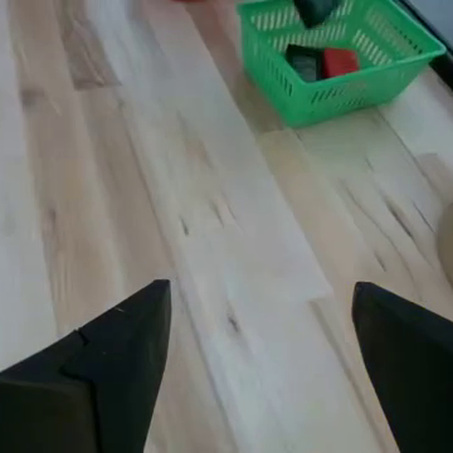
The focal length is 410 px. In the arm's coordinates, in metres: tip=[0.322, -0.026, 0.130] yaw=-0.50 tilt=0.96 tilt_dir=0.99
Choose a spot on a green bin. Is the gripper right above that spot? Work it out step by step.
Green bin: at (370, 27)
Spot straight below the gripper: (213, 405)
Offset right in the image: about 0.146 m
Offset up in the image: about 0.346 m
Image right, in the arm's axes = (cos(yaw), sin(yaw)) = (cos(-0.50), sin(-0.50)) = (0.878, -0.479)
Image up, in the arm's axes = (-sin(yaw), cos(yaw)) = (0.479, 0.878)
Move = offset right * image right + offset up * image up = 0.146 * (0.878, -0.479) + 0.346 * (0.479, 0.878) = (0.294, 0.234) m
Target = tip + move = (0.322, -0.026) + (0.294, 0.234) = (0.616, 0.208) m
Length of the move = sqrt(0.294^2 + 0.234^2) = 0.376 m
Lined up (within 0.02 m)? 0.376 >= 0.02, so no
